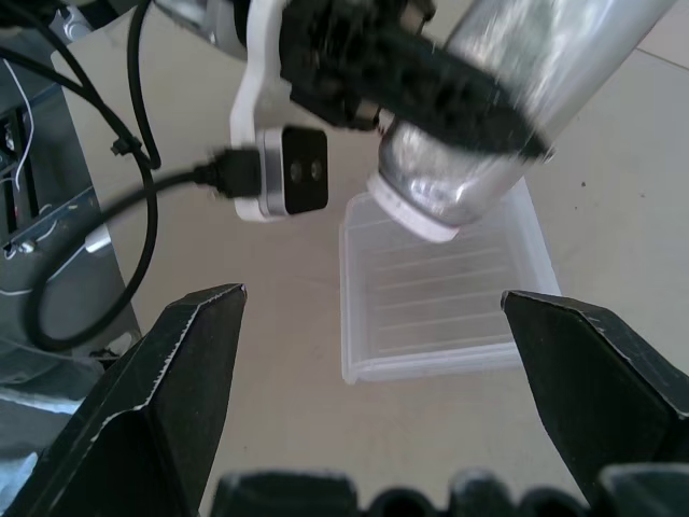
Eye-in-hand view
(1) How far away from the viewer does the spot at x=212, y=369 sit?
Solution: ~0.078m
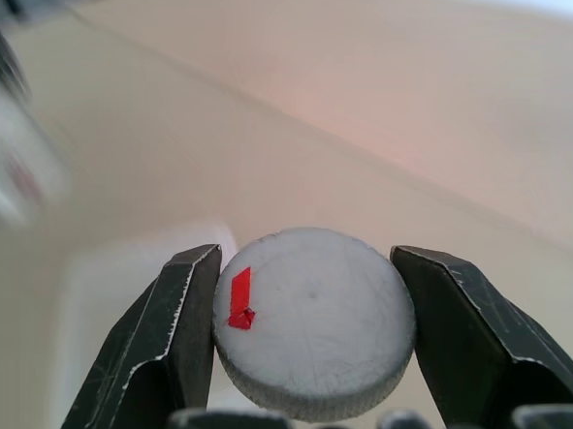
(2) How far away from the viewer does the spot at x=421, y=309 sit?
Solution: ~0.085m
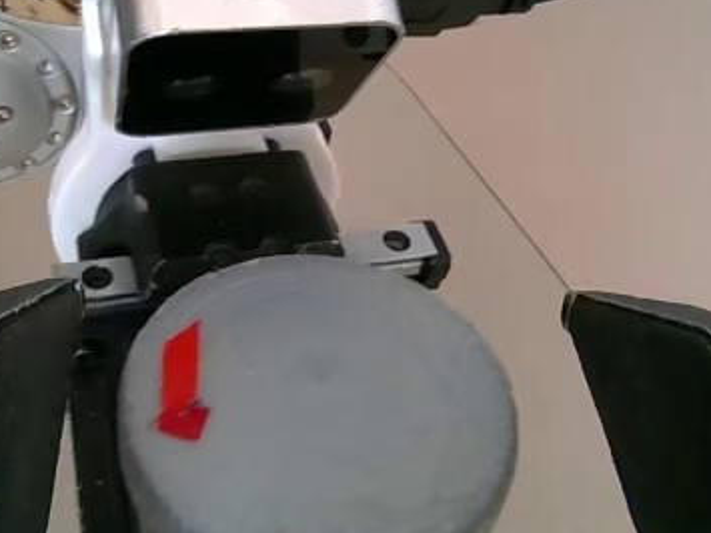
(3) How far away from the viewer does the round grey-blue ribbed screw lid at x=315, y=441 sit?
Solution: ~0.090m
